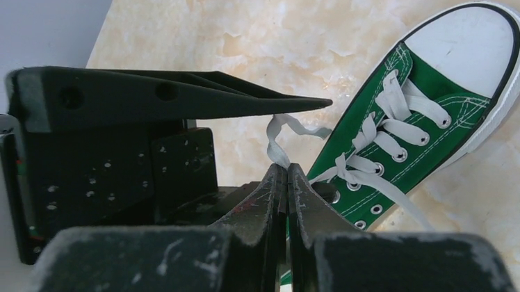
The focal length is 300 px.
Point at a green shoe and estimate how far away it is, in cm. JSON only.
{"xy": [430, 104], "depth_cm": 18.7}
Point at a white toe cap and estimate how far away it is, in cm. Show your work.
Location: (463, 43)
Edge pixels: (432, 21), (506, 65)
Span in the image = √((506 − 432)² + (65 − 21)²) = 86 px
Physical span ≈ 5.6 cm
Depth = focal length × physical span / span in the image = 300 × 5.6 / 86 = 19.5 cm
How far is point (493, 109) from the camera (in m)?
0.187
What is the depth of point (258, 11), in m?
0.343
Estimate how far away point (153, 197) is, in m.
0.147
